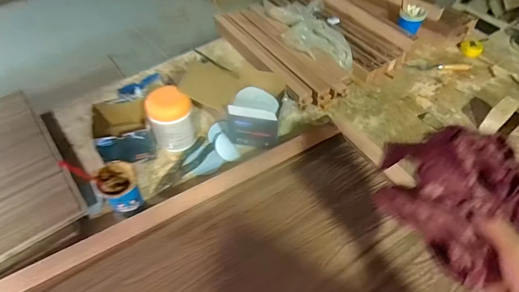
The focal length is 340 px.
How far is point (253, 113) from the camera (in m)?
0.834
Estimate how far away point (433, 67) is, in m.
1.114
